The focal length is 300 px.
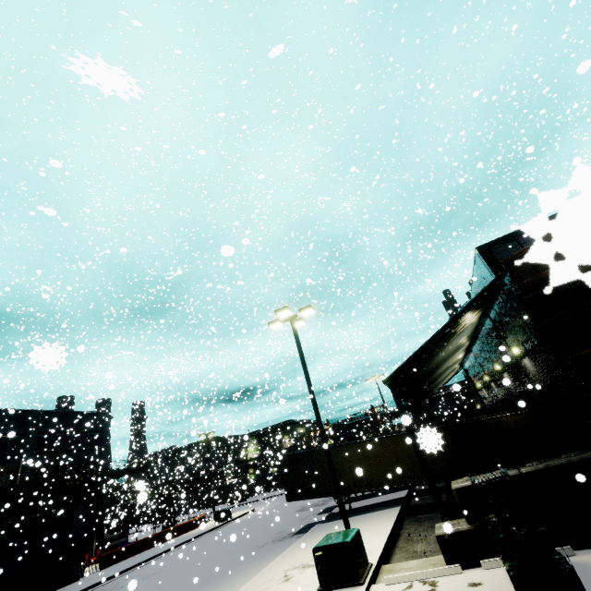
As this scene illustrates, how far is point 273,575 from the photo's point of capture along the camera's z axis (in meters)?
11.5

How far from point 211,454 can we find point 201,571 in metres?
66.9

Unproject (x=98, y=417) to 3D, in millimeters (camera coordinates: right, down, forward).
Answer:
(-24540, 15230, 36781)

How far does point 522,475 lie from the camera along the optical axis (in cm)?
854

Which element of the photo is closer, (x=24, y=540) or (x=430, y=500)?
(x=430, y=500)

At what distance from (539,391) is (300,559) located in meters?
13.5

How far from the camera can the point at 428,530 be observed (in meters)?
13.6

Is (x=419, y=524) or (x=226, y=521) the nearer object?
(x=419, y=524)

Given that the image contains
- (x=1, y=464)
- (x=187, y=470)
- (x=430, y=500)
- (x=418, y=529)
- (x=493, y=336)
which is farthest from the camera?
(x=187, y=470)

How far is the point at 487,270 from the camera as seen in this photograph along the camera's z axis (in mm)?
15023

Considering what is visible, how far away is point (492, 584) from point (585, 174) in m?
10.8

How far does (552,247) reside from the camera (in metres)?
0.44

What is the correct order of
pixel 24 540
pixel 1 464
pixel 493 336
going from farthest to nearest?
1. pixel 1 464
2. pixel 24 540
3. pixel 493 336

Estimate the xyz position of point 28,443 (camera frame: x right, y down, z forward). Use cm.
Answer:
(-2662, 1476, 2942)

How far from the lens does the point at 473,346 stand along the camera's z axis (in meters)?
22.3

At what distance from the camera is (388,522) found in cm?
1430

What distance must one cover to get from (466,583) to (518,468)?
3.53 meters

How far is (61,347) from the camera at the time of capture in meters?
1.72

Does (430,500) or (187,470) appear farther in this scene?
(187,470)

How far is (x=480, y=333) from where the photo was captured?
19469 millimetres

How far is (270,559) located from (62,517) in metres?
19.4

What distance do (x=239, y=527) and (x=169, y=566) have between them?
9.01m

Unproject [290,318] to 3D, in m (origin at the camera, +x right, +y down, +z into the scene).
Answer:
(-0.25, 1.13, 14.74)
